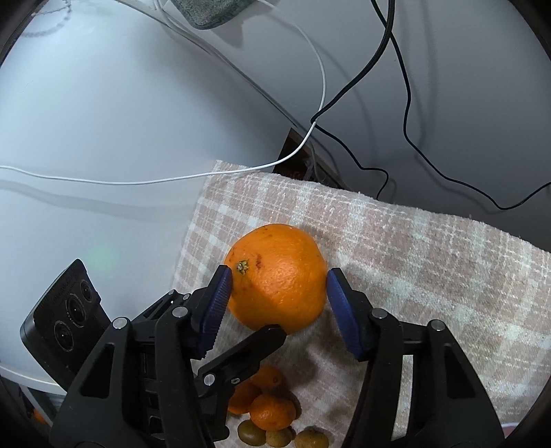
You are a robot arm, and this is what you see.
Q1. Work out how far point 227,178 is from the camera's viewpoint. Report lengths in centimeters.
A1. 24.0

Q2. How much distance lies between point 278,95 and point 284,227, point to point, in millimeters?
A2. 269

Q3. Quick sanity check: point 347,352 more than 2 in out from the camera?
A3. Yes

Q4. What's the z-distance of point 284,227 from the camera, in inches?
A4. 5.0

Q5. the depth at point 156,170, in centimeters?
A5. 23.5

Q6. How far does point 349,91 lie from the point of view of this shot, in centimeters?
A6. 23.1

